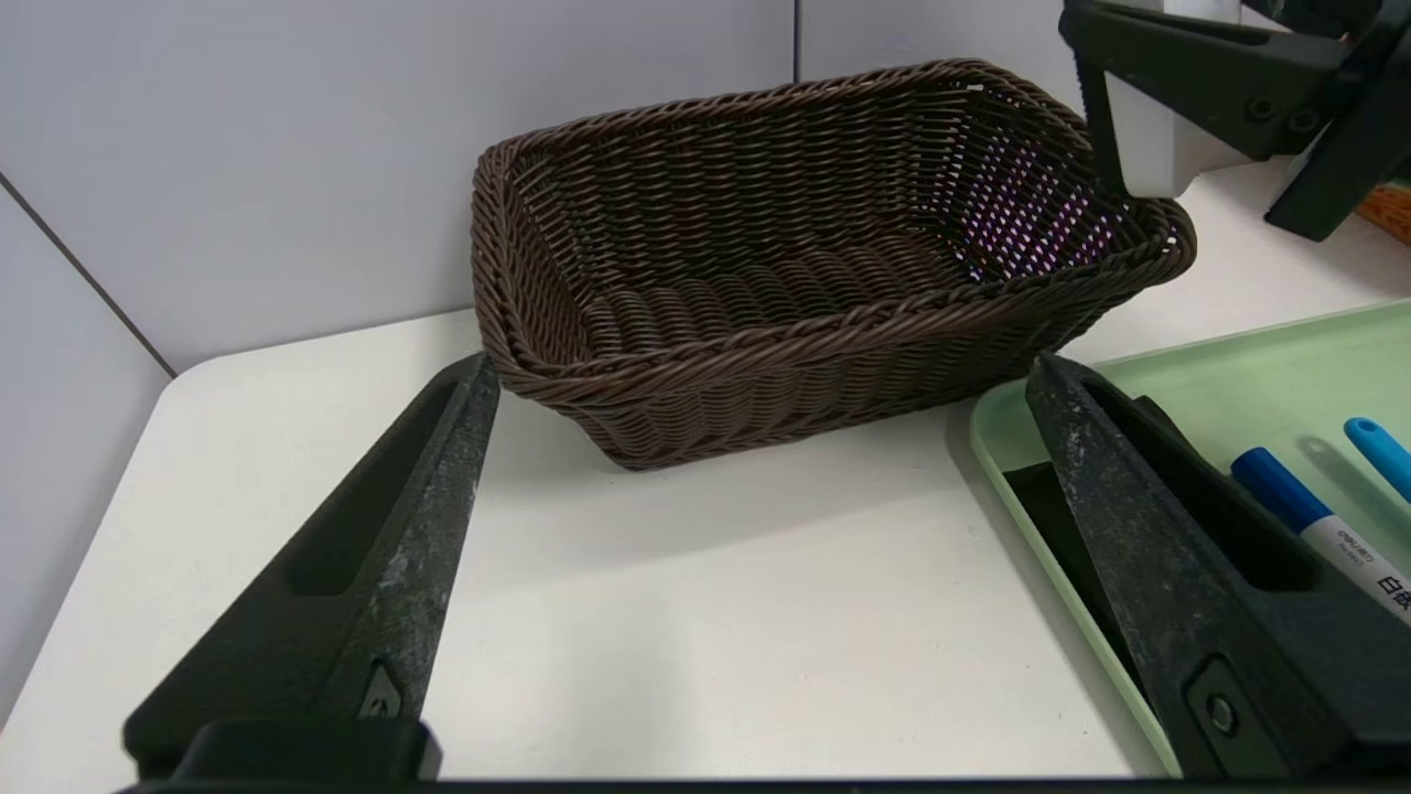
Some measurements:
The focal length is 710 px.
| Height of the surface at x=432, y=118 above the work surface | 12.4 cm. |
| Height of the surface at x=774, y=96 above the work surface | 10.8 cm. |
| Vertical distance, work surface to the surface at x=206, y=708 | 21.8 cm. |
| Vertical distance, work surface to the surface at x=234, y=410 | 0.0 cm. |
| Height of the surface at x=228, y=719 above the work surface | 21.8 cm. |
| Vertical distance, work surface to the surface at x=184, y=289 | 5.2 cm. |
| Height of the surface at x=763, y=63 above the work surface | 12.3 cm. |
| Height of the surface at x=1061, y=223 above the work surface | 6.7 cm. |
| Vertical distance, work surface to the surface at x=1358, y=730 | 21.0 cm. |
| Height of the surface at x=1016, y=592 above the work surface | 0.0 cm. |
